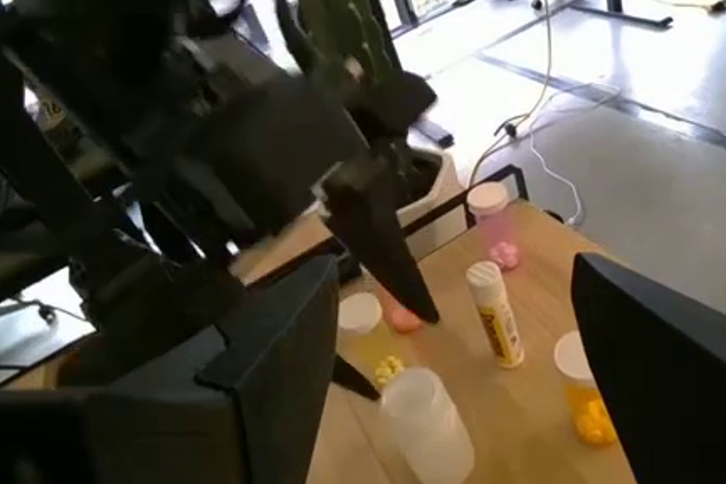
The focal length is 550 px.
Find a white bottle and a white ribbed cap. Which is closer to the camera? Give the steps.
White bottle: at (419, 409), depth ≈ 25.1 cm
White ribbed cap: at (486, 274), depth ≈ 28.5 cm
Comparison: 25.1 < 28.5
Closer to the camera: white bottle
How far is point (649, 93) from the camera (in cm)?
237.8
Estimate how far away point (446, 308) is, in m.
0.375
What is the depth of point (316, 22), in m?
0.458
